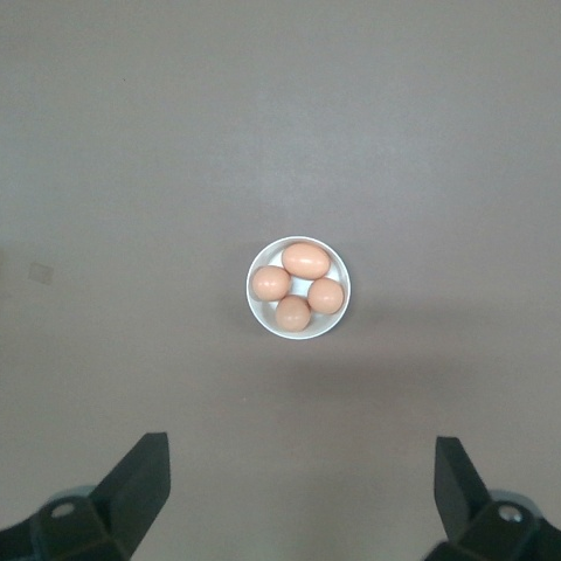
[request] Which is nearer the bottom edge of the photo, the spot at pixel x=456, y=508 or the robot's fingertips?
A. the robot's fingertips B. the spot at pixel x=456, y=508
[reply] B
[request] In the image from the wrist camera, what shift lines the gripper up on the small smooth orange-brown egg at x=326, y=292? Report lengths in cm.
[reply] right: 0.3 cm, then up: 0.7 cm
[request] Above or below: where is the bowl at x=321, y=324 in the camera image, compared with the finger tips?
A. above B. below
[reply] A
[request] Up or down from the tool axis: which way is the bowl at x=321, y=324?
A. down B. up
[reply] A
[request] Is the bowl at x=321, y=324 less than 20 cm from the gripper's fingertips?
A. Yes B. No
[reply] B
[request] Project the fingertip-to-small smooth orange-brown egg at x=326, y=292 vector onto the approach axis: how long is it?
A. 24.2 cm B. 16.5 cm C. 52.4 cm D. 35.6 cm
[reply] D
